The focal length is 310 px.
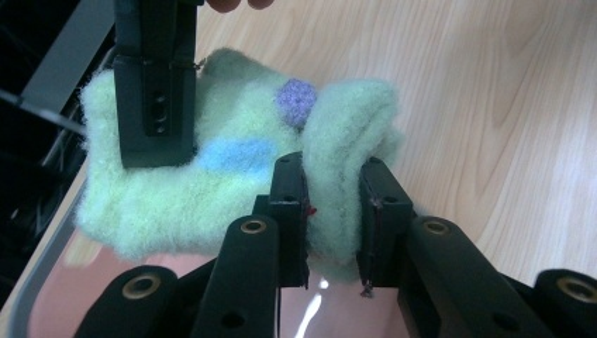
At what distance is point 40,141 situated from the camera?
157.1cm

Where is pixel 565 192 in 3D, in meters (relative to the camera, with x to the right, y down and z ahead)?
(0.157, 0.013, 0.178)

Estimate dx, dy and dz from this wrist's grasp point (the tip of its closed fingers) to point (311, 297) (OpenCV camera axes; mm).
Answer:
(0, 85, 105)

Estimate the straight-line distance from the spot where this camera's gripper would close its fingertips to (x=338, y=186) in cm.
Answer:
2.5

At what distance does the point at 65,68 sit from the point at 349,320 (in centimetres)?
169.6

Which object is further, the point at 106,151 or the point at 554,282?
the point at 106,151

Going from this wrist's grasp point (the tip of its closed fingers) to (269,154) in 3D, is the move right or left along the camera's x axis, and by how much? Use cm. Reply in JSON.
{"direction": "left", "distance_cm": 1.9}

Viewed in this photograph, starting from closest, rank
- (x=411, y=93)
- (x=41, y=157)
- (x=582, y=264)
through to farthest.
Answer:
(x=582, y=264)
(x=411, y=93)
(x=41, y=157)

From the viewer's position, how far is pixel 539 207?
181 millimetres

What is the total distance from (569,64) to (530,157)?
0.071 meters

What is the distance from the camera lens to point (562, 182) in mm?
180

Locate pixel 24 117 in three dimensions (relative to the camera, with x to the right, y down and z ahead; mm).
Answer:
(-1333, -252, 1476)

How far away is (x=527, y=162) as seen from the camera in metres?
0.192

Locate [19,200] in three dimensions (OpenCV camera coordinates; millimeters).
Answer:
(-1484, 166, 1611)

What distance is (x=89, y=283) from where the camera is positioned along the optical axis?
0.262 meters

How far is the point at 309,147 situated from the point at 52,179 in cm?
199.7

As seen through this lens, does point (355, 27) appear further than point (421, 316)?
Yes

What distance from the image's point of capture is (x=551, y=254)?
0.561 ft

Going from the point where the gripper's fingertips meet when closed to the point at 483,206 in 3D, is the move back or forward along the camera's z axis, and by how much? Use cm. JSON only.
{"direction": "forward", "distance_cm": 8.1}

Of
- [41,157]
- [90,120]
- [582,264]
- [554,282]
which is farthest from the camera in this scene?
[41,157]

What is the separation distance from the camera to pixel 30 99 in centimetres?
134.0

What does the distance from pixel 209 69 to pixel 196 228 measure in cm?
6.6

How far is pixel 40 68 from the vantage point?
1329mm

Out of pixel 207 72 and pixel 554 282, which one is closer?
pixel 554 282

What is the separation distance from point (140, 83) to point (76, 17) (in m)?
1.678

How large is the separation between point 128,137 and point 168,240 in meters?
0.033

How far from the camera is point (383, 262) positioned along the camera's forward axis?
3.07 inches
